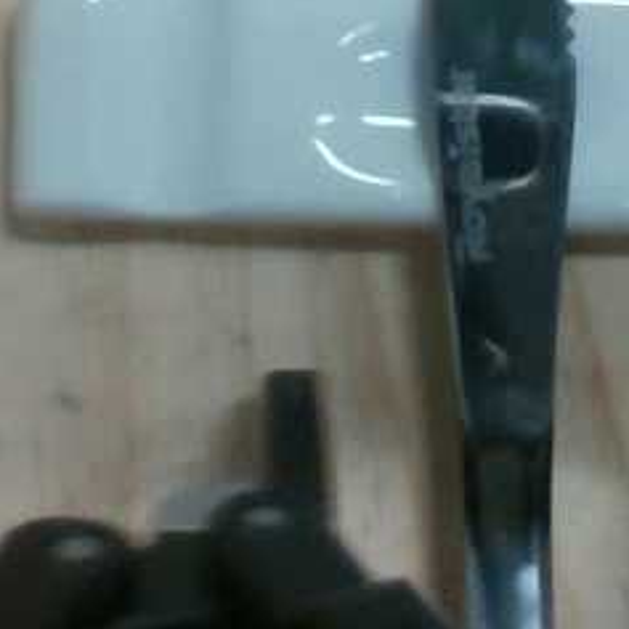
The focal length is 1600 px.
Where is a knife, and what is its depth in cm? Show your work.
Location: (497, 57)
Opposite edges: (433, 115), (574, 115)
Apparent span = 574 − 433 = 141 px
True span ≈ 1.7 cm
Depth = focal length × true span / apparent span = 1600 × 1.7 / 141 = 19.3 cm
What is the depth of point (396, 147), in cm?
20.4
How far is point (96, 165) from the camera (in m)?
0.204
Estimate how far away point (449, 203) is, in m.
0.201
